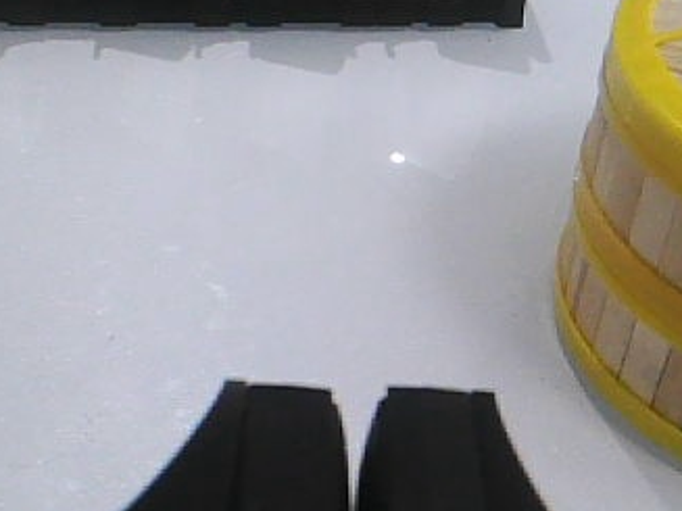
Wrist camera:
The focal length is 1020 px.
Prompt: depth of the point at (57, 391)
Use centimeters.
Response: Estimated at 43.6 centimeters.

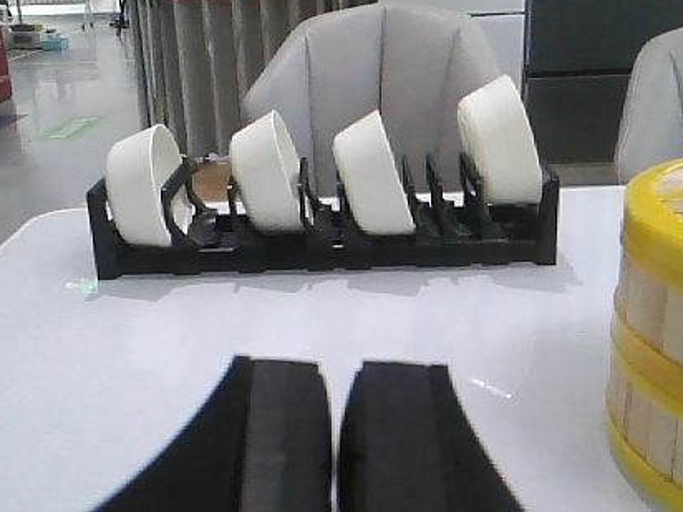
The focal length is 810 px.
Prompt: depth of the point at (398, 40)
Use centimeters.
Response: Estimated at 155.2 centimeters.

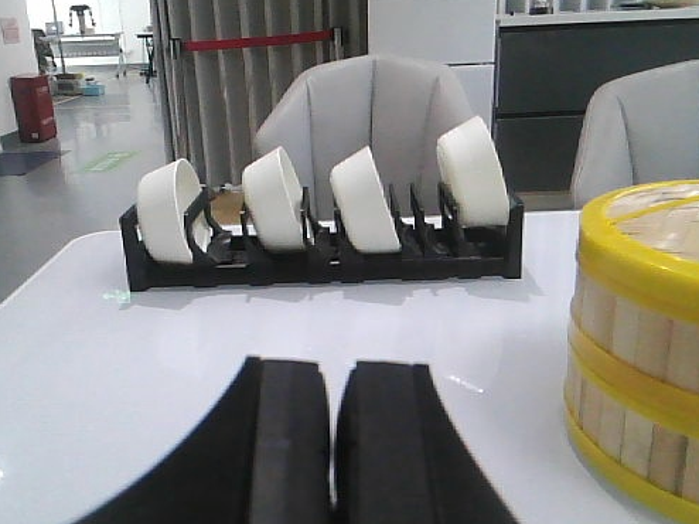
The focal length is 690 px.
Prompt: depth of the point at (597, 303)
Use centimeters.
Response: Estimated at 40.1 centimeters.

